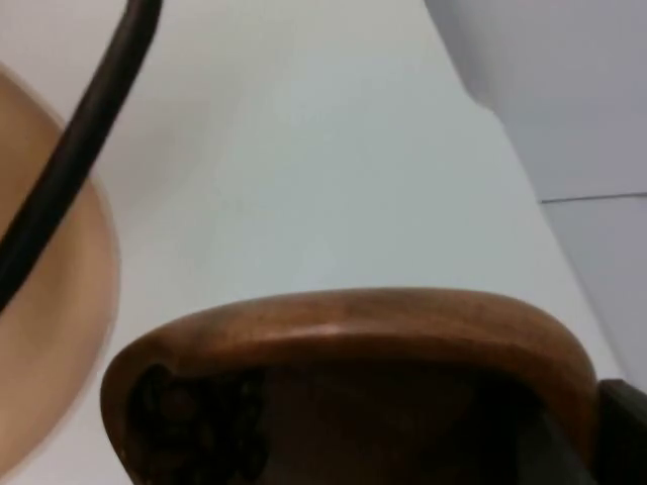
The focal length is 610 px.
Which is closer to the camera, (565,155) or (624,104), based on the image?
(624,104)

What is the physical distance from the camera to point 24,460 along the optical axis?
0.31 metres

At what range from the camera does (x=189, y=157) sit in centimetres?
38.0

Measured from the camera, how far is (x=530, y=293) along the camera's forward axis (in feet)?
2.11

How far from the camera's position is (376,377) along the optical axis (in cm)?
12.2

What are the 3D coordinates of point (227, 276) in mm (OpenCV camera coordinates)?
(-61, 10, 396)

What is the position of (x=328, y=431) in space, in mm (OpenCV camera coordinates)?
(1, 35, 127)

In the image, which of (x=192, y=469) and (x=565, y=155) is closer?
(x=192, y=469)

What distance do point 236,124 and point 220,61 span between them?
4.1 cm

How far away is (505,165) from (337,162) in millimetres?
234

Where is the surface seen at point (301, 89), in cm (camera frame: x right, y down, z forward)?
(-1.5, -12.2, 44.2)

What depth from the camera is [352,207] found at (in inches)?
18.64

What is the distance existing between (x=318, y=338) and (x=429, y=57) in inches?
18.98

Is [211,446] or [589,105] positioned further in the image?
[589,105]

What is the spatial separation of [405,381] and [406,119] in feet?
1.40

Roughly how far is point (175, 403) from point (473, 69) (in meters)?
0.54

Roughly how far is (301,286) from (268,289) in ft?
0.10

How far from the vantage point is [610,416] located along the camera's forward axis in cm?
11.1

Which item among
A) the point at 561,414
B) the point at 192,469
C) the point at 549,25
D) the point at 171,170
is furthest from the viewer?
the point at 549,25

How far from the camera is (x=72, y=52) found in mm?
333

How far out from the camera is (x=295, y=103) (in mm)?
437

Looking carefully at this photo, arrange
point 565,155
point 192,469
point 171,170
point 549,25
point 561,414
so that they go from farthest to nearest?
point 565,155 → point 549,25 → point 171,170 → point 192,469 → point 561,414

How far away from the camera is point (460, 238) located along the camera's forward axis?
0.57 m
